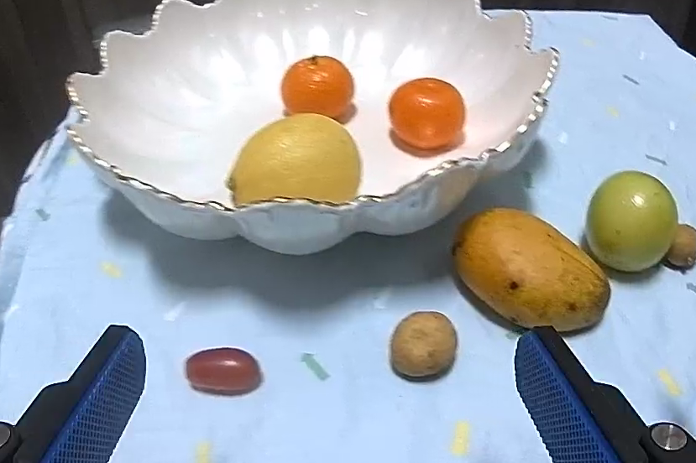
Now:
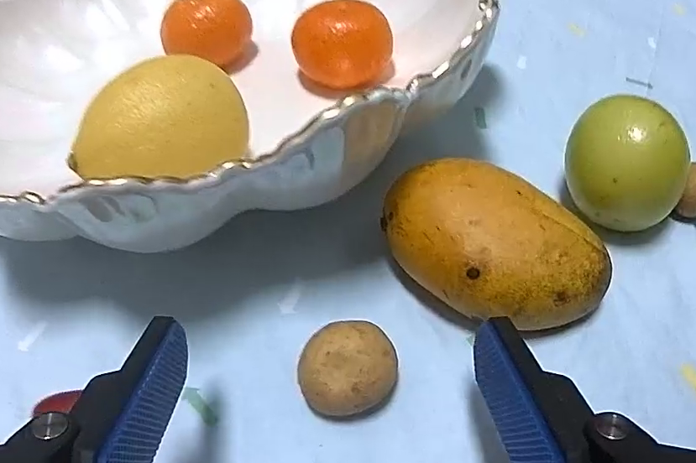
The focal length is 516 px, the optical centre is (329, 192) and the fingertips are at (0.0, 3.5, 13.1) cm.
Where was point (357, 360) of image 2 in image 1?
[434, 335]
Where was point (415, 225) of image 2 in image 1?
[476, 251]
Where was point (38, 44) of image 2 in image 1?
[171, 81]
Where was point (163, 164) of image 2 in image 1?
[309, 192]
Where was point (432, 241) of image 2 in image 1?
[487, 262]
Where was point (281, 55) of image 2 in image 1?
[376, 116]
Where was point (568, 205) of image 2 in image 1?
[585, 247]
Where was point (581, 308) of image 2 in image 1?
[585, 317]
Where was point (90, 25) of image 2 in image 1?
[213, 70]
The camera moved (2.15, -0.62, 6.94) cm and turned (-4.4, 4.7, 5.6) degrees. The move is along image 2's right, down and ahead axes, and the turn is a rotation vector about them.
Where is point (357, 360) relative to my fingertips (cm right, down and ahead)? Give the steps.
Same point in image 1: (434, 335)
Lens distortion: small
Corrected for the turn = (434, 335) rotated by (4.4, -4.7, -5.6) degrees = (400, 283)
Parallax in y = 283 - 360 = -77 px
Pixels from centre = 283 - 192 = 91 px
Depth = (focal length * move down - pixels from centre * move ahead) / parallax = (516 * (-0.62) - 91 * 6.94) / (-77) = (-319.92 - 631.54) / (-77) = -951.46 / (-77) = 12.4 cm
Right of the camera: about 0.7 cm
Down from the camera: about 4.2 cm
Offset = (right, down, depth) - fingertips = (0.7, 4.2, 12.4) - (0.0, 3.5, 13.1) = (0.7, 0.7, -0.7) cm
Would closing now pinch that exact spot? yes
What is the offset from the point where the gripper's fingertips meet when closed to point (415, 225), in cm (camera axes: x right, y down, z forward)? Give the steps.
Same point in image 1: (476, 251)
Lens distortion: too large to triangulate
Depth: about 14.9 cm
Right of the camera = (x - centre x) * depth / focal length = (415 - 329) * 14.9 / 516 = 2.5 cm
Down from the camera = (y - centre y) * depth / focal length = (225 - 192) * 14.9 / 516 = 1.0 cm
Offset = (right, down, depth) - fingertips = (2.5, 1.0, 14.9) - (0.0, 3.5, 13.1) = (2.5, -2.5, 1.8) cm
Would closing now pinch that exact spot? no
